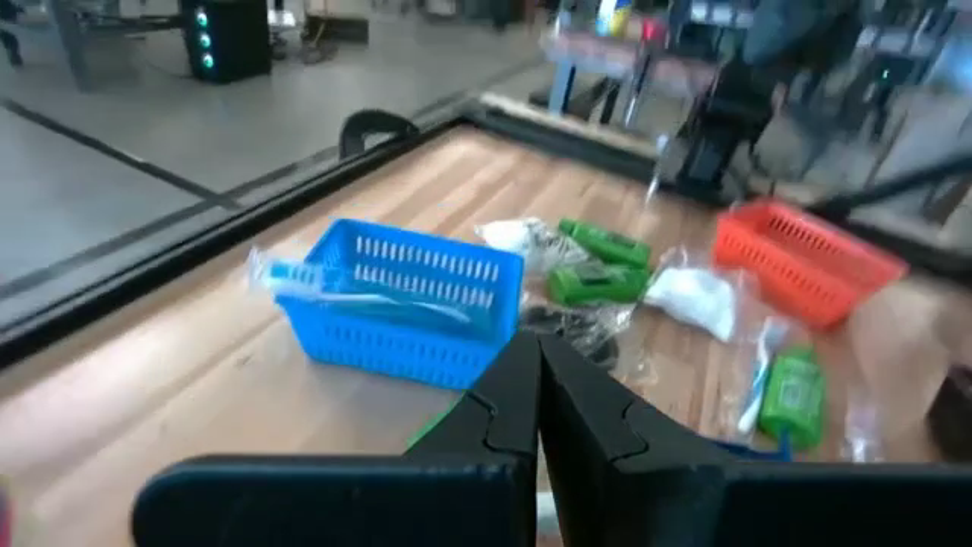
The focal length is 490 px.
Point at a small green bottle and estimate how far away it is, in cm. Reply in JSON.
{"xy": [605, 243], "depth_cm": 49.6}
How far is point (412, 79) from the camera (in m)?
3.744
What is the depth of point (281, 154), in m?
2.440
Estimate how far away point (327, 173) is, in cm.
54.8
